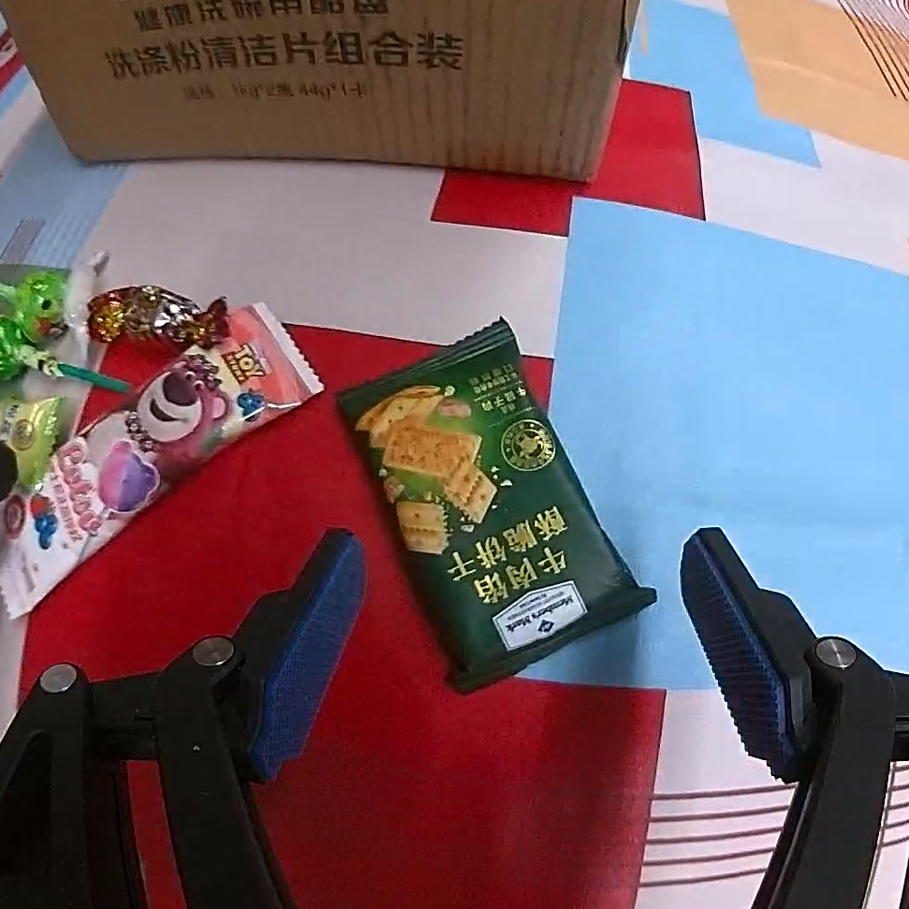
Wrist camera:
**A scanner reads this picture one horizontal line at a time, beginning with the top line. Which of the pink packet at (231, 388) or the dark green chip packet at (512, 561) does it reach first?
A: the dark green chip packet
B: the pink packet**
B

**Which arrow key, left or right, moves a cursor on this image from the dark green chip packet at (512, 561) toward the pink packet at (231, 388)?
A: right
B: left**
B

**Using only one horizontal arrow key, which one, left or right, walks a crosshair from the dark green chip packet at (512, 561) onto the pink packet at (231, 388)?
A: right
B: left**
B

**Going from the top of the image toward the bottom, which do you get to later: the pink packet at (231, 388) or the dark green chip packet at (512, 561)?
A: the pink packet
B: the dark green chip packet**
B

